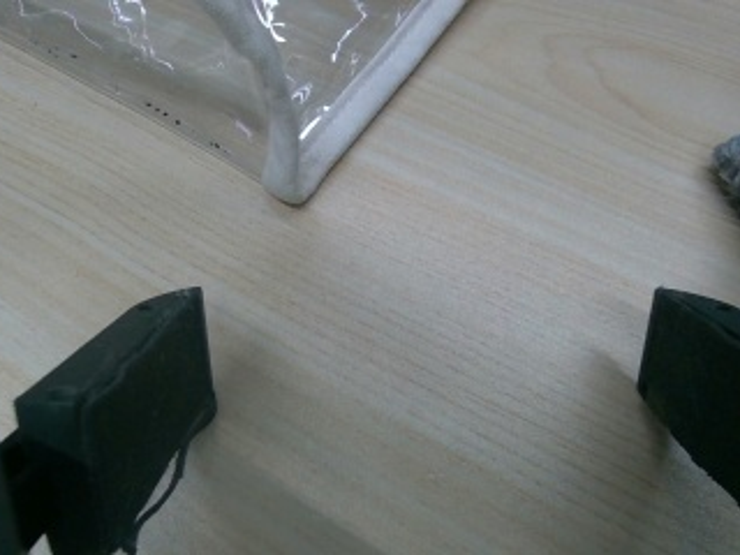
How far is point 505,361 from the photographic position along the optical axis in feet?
0.34

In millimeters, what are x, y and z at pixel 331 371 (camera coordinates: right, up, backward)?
(-8, -19, -102)

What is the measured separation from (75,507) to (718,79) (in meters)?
0.18

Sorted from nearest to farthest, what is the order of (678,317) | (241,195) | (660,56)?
(678,317) < (241,195) < (660,56)

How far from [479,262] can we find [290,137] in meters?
0.06

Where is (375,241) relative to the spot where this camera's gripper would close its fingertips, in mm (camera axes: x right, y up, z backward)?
(-10, 15, -4)

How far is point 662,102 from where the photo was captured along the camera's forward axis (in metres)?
0.14

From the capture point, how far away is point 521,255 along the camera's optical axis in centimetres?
11.4

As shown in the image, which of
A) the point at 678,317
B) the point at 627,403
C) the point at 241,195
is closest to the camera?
the point at 678,317

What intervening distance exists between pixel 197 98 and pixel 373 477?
0.11 meters

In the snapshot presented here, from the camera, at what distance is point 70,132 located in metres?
0.13

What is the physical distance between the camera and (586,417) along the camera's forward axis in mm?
97

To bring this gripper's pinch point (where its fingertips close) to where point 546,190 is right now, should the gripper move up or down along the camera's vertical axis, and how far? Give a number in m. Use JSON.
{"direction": "up", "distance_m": 0.028}

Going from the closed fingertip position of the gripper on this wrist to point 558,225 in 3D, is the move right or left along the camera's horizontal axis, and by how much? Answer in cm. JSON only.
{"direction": "right", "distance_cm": 3.3}

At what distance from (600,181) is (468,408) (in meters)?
0.07

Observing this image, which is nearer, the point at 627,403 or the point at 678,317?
the point at 678,317

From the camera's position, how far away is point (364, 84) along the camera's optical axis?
141 millimetres

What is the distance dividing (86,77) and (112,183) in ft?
0.14

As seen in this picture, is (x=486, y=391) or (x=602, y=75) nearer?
(x=486, y=391)

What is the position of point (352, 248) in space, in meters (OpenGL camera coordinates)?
(-0.004, 0.007, -0.116)

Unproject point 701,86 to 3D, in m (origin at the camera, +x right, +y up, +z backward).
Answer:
(0.094, 0.054, -0.139)

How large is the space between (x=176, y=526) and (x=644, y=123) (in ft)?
0.47

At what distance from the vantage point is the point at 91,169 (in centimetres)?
12.8

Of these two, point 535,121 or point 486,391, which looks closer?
point 486,391

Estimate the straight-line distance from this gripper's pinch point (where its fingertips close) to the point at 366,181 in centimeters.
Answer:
3.5

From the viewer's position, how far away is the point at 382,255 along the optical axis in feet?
0.38

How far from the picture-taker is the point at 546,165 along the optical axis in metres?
0.13
